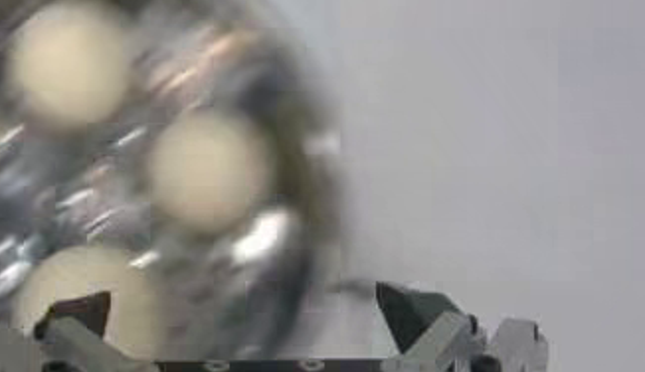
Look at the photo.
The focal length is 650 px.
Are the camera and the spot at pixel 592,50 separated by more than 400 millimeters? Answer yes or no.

Yes

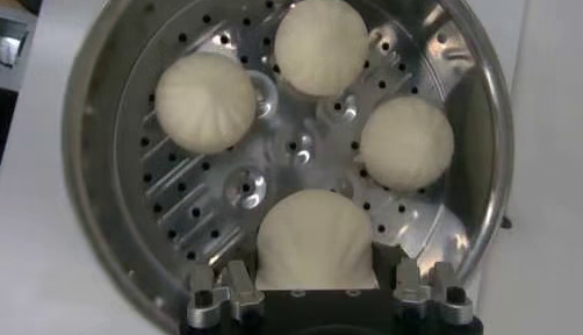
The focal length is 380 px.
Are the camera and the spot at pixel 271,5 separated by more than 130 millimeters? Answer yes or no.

Yes

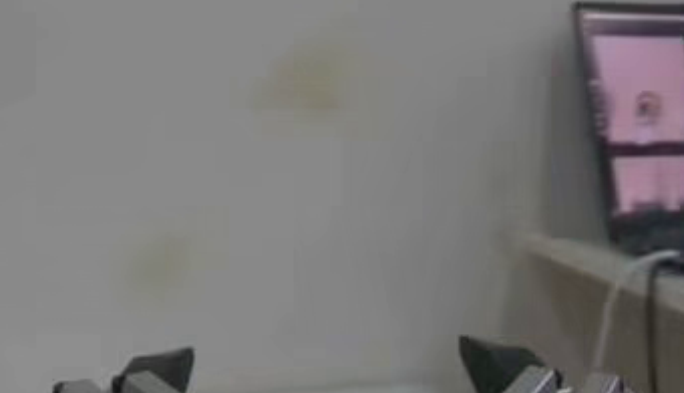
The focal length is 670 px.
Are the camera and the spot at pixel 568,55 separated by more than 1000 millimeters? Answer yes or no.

No

